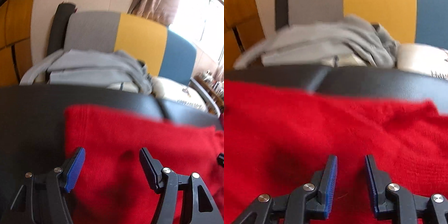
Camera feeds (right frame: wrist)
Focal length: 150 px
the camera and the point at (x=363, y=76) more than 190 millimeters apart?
yes
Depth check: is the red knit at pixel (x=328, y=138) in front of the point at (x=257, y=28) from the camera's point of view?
yes
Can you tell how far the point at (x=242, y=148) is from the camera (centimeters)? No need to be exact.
Around 15 centimeters.
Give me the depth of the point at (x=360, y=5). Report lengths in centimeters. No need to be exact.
Estimated at 62 centimeters.
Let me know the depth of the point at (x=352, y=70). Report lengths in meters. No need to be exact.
Looks like 0.31 meters.
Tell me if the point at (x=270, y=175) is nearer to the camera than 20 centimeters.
yes
